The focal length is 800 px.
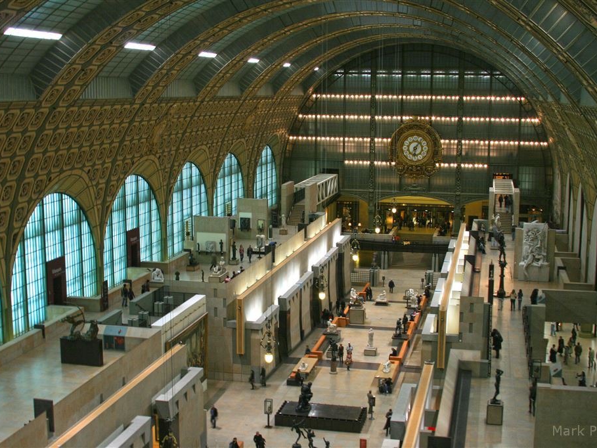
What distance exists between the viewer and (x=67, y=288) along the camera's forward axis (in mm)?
36033

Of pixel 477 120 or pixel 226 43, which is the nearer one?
pixel 226 43

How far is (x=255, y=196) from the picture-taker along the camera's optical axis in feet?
210

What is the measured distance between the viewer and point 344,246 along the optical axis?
5678 cm

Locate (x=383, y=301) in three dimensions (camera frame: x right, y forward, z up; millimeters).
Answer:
(5560, 52375, -5064)

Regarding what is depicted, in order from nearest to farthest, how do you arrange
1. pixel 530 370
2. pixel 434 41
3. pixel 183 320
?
1. pixel 530 370
2. pixel 183 320
3. pixel 434 41

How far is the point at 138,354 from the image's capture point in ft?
91.2

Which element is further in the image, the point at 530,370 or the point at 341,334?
the point at 341,334

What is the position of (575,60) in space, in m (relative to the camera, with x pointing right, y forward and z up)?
(6.99, 20.06, 4.11)

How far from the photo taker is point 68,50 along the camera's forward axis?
92.9 ft

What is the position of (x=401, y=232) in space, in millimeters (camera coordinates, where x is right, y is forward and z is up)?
(8759, 67775, -753)

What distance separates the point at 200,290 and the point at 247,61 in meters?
14.9

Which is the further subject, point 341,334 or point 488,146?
point 488,146

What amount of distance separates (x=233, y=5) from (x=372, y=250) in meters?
30.4

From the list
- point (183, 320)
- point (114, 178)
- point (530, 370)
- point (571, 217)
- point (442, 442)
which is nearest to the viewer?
point (442, 442)

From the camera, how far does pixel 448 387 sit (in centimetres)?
2808

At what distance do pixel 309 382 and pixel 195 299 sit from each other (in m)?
6.13

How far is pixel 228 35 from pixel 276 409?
724 inches

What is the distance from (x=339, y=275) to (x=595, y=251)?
21.5 metres

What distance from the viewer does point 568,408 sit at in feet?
70.5

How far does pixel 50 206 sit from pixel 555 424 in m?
22.9

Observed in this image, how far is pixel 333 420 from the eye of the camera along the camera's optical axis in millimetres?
31829

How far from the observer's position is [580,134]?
3009 centimetres
